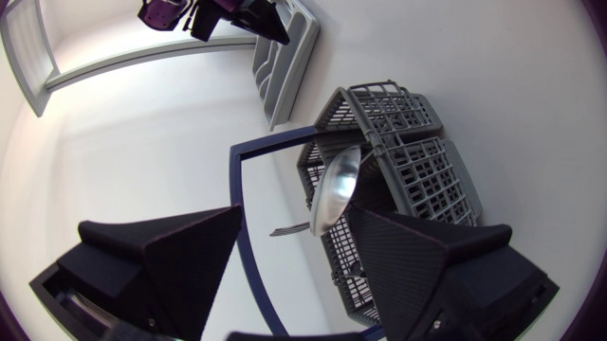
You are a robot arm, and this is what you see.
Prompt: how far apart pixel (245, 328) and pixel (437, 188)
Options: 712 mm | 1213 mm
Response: 712 mm

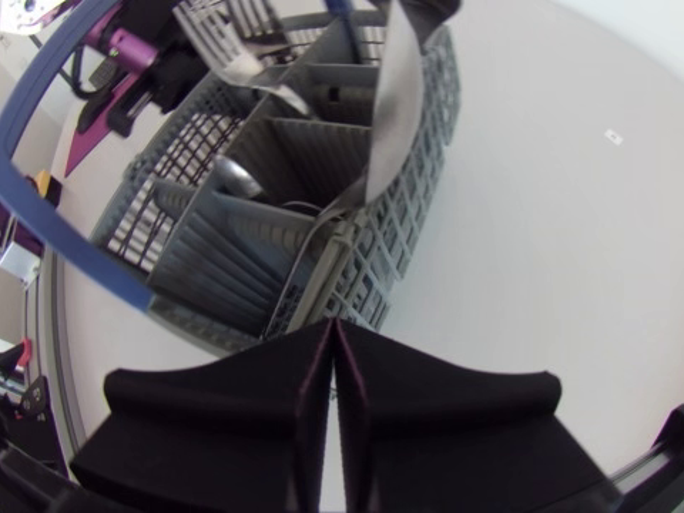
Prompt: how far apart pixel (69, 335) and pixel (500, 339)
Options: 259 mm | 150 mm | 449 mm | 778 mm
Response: 449 mm

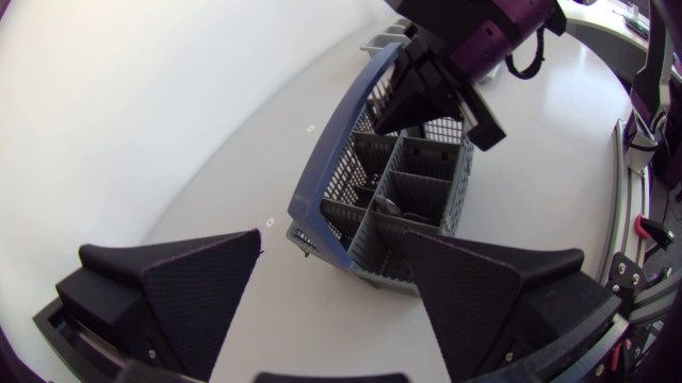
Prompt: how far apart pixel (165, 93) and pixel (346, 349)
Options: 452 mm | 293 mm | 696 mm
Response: 696 mm

